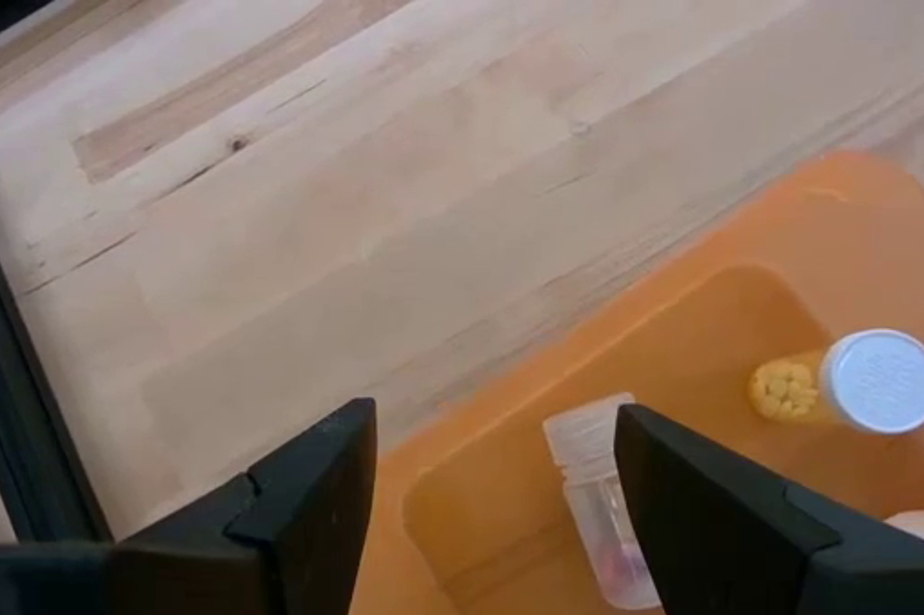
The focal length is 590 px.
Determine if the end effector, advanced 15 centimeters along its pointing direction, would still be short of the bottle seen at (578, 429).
No.
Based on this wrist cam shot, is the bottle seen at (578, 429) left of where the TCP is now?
No.
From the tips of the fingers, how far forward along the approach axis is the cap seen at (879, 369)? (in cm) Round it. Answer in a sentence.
Counting only the direction the gripper points, the cap seen at (879, 369) is ahead of the jaw tips by 4 centimeters.
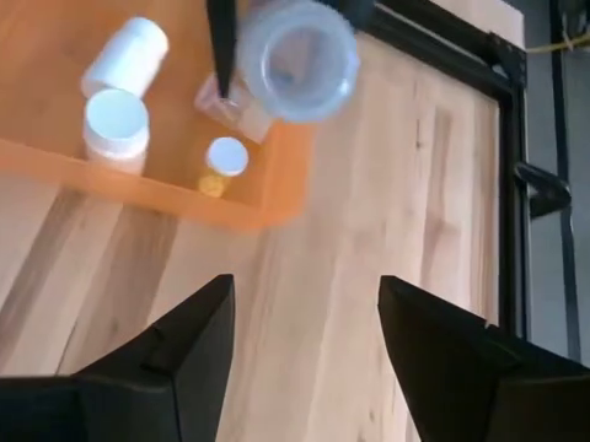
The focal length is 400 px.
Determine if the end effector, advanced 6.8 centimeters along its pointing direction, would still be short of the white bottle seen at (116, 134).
Yes.
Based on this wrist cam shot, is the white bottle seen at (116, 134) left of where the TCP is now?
Yes.
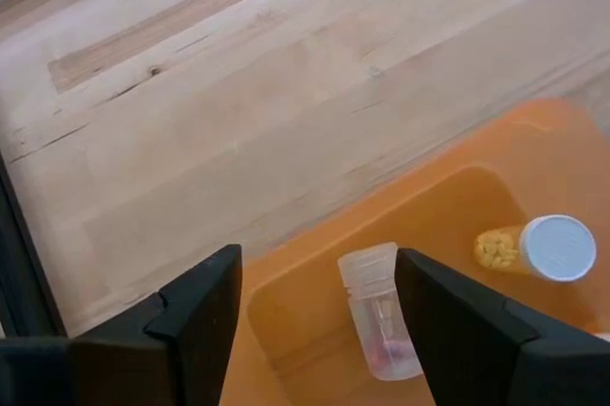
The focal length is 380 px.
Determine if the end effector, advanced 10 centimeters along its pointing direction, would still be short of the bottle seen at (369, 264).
No.
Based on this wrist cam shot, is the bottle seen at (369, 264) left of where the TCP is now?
No.
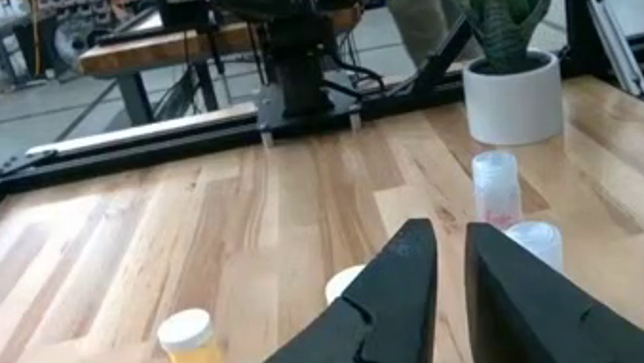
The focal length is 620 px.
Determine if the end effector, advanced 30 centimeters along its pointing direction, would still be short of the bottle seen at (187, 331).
No.
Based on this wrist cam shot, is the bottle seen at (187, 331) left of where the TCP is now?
Yes.
